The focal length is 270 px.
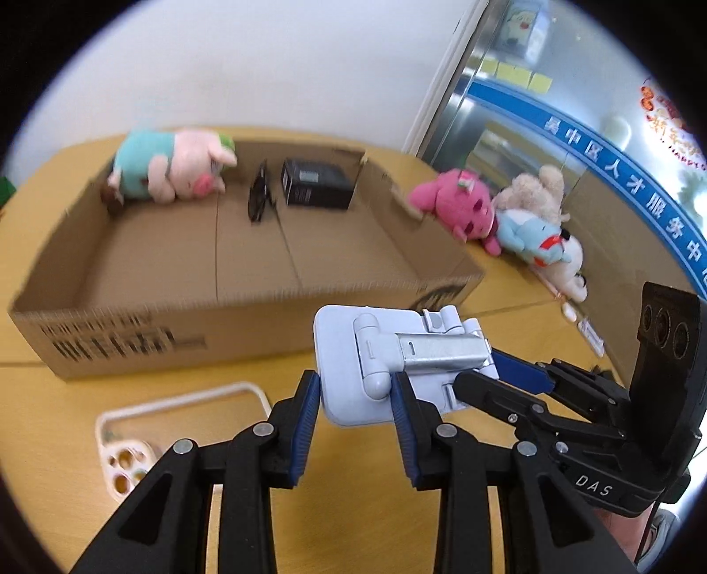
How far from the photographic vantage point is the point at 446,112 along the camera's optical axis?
2.672 ft

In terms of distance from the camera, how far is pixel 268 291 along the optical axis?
26.5 cm

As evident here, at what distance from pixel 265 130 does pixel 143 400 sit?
31.85 inches

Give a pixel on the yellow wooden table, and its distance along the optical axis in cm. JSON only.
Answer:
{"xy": [363, 486], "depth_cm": 17.5}

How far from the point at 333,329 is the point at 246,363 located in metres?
0.116

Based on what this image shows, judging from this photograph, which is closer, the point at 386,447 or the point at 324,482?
the point at 324,482

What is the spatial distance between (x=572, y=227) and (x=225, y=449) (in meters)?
0.845

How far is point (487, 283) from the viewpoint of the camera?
17.39 inches

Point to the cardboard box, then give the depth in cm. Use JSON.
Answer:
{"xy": [248, 318], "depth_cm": 16.6}

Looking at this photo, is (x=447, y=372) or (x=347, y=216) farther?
(x=347, y=216)

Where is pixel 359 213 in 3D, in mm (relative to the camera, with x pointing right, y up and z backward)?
(8, 154, -434)

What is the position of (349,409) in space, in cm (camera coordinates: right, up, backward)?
(-0.3, -4.7, -11.8)

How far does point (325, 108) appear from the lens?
0.719 meters

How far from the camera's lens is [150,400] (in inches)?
6.26

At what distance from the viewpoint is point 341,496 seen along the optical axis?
16.6 centimetres

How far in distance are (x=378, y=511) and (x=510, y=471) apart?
150mm

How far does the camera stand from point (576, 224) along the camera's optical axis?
53.8cm

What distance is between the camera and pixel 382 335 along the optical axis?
0.136 m

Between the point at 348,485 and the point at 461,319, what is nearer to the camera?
the point at 348,485
